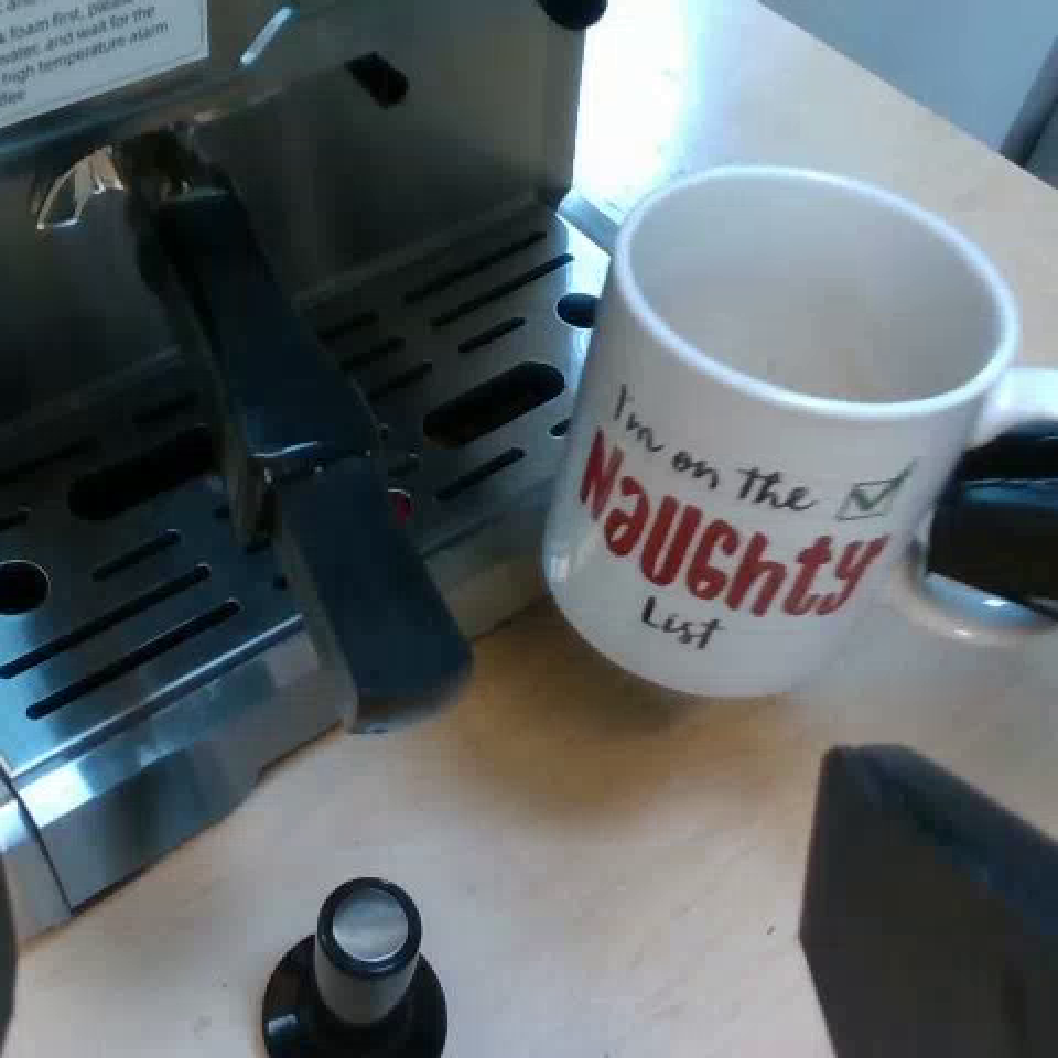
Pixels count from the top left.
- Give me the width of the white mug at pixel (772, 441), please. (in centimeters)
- 8.4 centimeters wide.
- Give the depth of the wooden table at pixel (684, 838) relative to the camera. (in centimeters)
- It's about 40.7 centimeters away.
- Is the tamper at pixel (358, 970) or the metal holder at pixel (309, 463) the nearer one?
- The metal holder is nearer.
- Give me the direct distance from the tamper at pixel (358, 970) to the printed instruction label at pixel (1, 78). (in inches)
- Around 7.9 inches, point to point.
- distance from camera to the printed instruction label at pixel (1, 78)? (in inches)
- About 8.1 inches from the camera.
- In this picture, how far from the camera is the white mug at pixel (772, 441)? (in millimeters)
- Looks like 280 millimeters.
